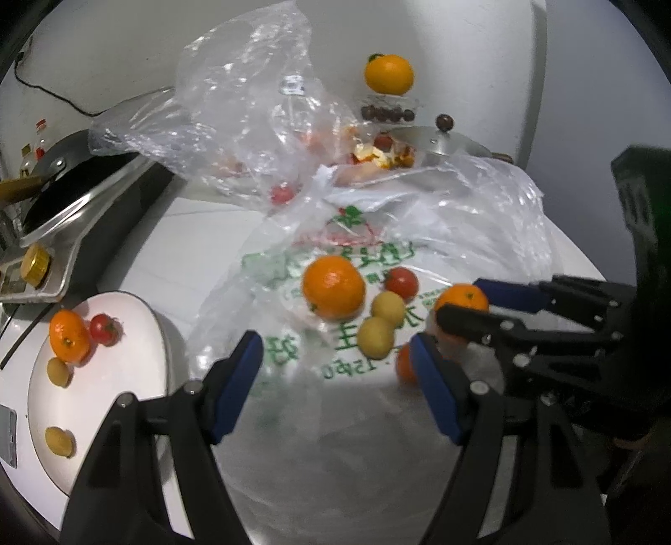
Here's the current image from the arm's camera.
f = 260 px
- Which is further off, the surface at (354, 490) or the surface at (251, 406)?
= surface at (251, 406)
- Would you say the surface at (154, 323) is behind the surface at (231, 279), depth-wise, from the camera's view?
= No.
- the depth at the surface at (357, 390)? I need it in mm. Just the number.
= 147
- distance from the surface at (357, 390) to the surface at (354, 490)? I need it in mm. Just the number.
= 64
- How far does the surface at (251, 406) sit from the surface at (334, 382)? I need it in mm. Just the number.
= 54
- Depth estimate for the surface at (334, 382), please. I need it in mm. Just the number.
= 151
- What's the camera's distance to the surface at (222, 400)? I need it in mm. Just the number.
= 70
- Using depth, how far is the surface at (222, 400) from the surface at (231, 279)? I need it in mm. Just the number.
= 146
